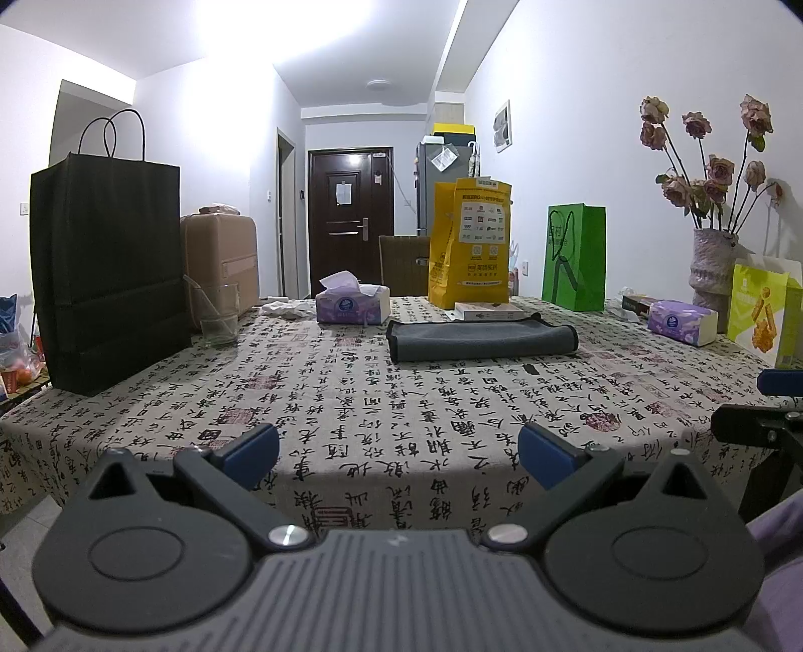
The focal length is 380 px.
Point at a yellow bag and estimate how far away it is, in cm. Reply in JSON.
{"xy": [470, 246], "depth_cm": 82.6}
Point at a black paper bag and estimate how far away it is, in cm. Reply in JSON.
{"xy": [108, 271], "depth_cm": 39.7}
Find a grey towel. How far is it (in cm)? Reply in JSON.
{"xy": [482, 341], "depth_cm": 53.2}
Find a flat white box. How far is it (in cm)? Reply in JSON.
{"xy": [490, 311], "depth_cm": 75.6}
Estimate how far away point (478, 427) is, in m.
0.345
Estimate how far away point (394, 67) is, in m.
3.214
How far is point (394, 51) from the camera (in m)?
2.844
